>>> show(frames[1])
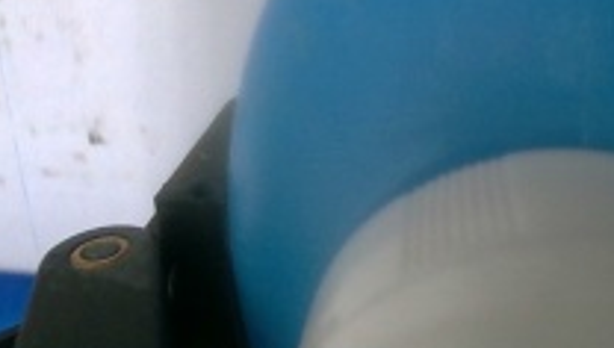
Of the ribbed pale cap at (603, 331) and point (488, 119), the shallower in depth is the ribbed pale cap at (603, 331).
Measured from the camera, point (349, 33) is 81 millimeters away.
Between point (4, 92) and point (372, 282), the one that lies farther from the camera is point (4, 92).
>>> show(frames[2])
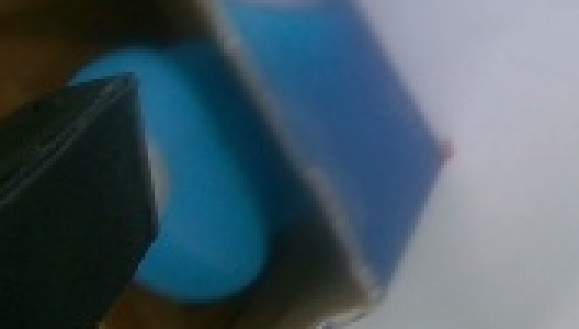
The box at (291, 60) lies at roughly 239 millimeters from the camera.
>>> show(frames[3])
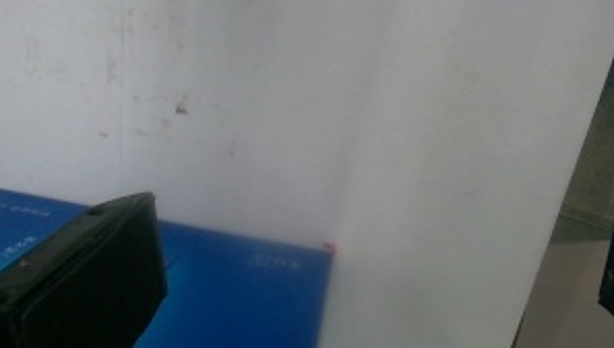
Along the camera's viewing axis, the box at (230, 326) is 224 millimeters out.
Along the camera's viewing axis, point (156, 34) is 291 millimeters out.
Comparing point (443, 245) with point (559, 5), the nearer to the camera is point (559, 5).
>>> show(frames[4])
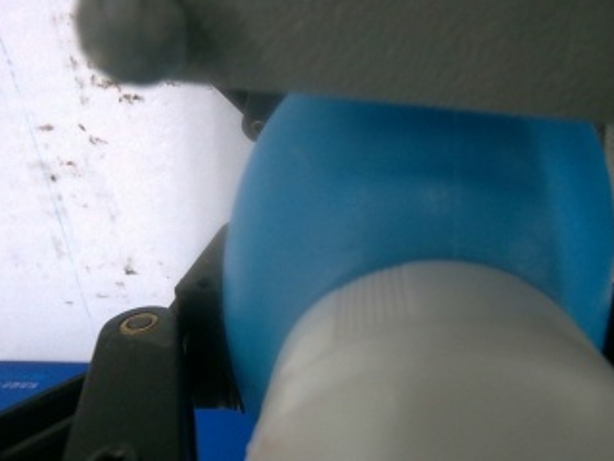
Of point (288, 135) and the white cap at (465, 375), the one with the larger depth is point (288, 135).
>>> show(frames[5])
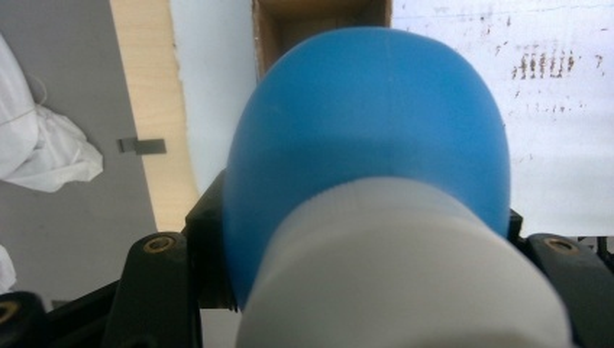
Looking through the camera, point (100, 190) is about 1179 millimeters away.
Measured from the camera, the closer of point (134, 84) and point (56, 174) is point (134, 84).
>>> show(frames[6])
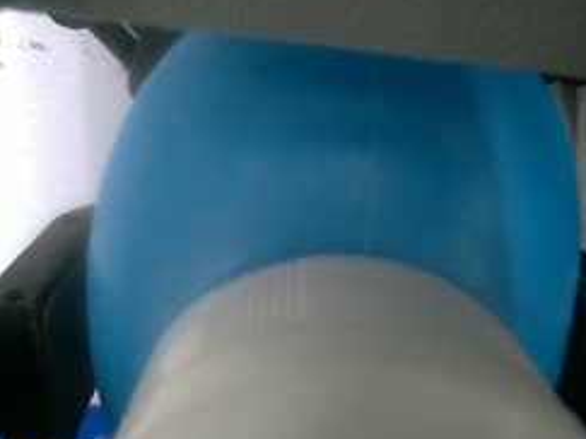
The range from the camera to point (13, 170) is 248 millimeters.
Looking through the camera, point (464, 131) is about 80 millimeters away.
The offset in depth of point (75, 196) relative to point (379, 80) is 176 millimeters.
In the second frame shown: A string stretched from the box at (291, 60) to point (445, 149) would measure 152 millimeters.
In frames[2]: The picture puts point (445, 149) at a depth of 366 millimeters.
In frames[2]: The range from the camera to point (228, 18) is 210 millimeters.
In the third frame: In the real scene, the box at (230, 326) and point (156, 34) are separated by 185 millimeters, point to point.
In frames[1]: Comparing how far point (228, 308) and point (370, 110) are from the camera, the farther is point (228, 308).
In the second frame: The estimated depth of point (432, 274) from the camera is 387 millimeters.
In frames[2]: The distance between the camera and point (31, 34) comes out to 292 millimeters.
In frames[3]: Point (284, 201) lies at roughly 310 millimeters from the camera.
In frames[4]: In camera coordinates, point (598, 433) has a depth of 49 millimeters.
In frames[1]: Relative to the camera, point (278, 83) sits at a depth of 86 millimeters.
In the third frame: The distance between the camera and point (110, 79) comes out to 303 millimeters.
